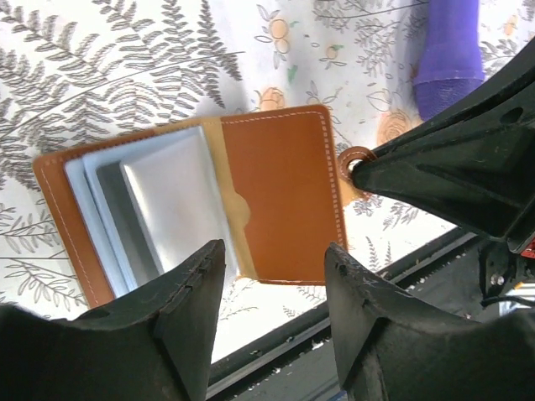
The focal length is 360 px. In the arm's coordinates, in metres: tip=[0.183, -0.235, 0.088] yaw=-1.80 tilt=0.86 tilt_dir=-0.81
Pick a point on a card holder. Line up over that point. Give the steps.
Card holder: pixel (272, 153)
Where the gripper would land: (207, 216)
Offset right in the image ≈ 0.024 m
Offset up in the image ≈ 0.036 m
Image right, in the arm's axes = (cos(yaw), sin(yaw)) = (cos(-1.80), sin(-1.80)) = (-0.227, -0.974)
Image up, in the arm's axes = (-sin(yaw), cos(yaw)) = (0.974, -0.227)
Move = offset right × image right + offset up × image up = 0.024 × (-0.227, -0.974) + 0.036 × (0.974, -0.227) = (0.030, -0.032) m
New position = tip + move = (0.183, -0.235) + (0.030, -0.032) = (0.213, -0.267) m
Length of the move = √(0.030² + (-0.032)²) = 0.044 m
Already lined up (within 0.02 m)? 0.044 ≥ 0.02, so no
